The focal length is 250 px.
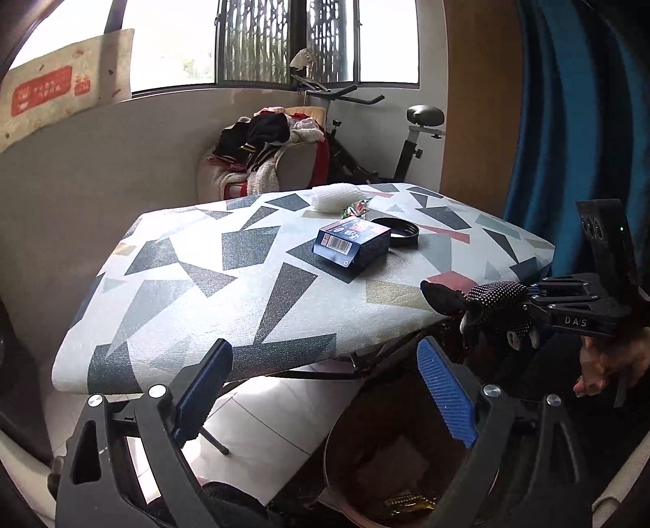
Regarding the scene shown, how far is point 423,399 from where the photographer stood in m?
0.367

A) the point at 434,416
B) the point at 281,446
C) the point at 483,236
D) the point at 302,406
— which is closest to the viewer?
the point at 434,416

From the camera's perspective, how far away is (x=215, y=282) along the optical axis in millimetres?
325

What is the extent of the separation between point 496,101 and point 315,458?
1.262m

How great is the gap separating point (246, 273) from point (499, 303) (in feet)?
1.029

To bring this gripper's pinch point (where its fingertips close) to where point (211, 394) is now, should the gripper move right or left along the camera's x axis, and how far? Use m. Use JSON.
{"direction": "left", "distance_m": 0.045}

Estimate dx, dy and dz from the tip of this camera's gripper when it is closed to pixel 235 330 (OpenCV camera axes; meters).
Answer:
(-0.094, 0.030, 0.122)

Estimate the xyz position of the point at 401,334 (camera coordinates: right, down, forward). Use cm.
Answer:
(8.7, 7.1, 26.3)

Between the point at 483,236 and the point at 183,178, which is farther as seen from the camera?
the point at 183,178

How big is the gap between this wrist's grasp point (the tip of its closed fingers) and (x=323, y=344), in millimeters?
120

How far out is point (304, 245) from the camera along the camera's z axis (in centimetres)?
41.8

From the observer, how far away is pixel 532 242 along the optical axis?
1.452 feet

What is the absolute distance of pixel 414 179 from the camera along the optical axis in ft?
4.595

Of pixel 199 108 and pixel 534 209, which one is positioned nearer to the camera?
pixel 534 209

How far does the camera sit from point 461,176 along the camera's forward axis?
31.54 inches

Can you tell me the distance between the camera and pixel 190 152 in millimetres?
1100

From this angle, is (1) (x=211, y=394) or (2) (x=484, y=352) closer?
(1) (x=211, y=394)

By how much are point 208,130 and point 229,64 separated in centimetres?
59.3

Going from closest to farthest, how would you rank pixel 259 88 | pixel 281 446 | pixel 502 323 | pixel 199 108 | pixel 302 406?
pixel 502 323
pixel 281 446
pixel 302 406
pixel 199 108
pixel 259 88

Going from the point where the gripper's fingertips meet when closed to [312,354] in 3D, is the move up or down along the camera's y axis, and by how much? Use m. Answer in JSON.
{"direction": "down", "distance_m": 0.048}

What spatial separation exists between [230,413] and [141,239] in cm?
53.5

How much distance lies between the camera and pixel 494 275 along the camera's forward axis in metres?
0.336

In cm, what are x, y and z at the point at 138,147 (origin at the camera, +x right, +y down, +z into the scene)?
(-88.7, -59.0, 85.0)

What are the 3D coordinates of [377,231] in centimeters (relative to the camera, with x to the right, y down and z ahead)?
(8.1, -5.8, 36.6)

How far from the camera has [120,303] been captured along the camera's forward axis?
0.901 feet

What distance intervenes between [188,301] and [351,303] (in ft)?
0.678

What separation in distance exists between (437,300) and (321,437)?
54.5cm
